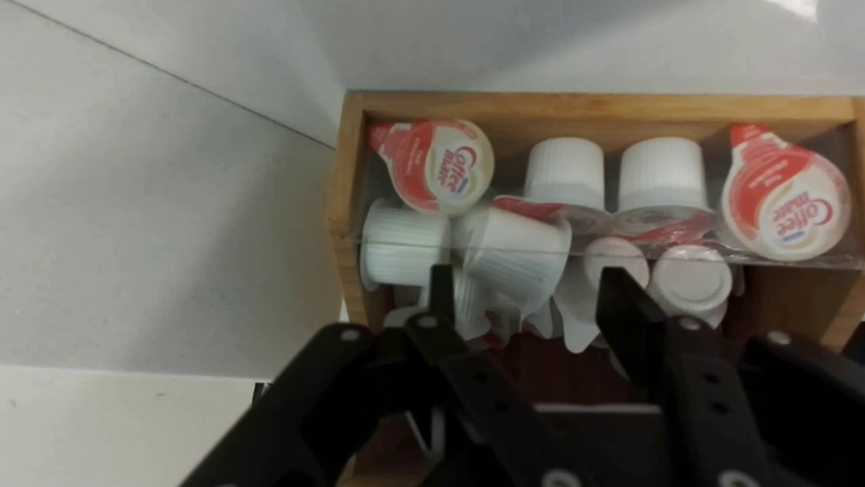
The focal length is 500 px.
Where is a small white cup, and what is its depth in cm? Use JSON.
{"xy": [407, 235], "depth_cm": 16.1}
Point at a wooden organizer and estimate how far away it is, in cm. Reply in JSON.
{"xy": [806, 302], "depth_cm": 18.0}
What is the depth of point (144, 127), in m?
0.16
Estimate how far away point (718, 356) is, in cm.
10.5
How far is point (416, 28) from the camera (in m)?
0.14
